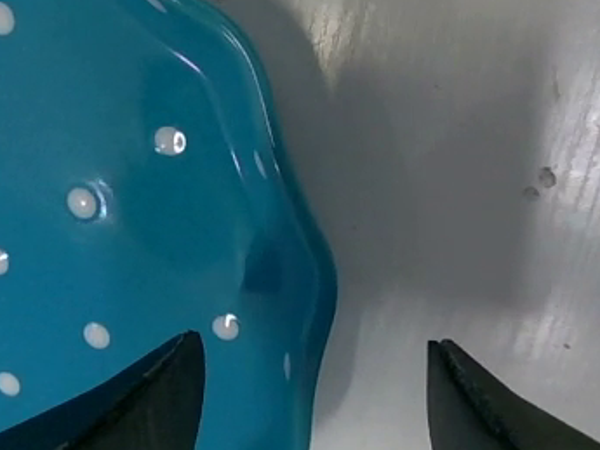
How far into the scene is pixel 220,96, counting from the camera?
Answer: 16.0 cm
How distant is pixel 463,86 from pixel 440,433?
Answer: 7.4 cm
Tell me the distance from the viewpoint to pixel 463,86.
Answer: 14.8 cm
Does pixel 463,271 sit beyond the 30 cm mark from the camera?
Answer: no
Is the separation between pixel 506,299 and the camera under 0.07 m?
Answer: no
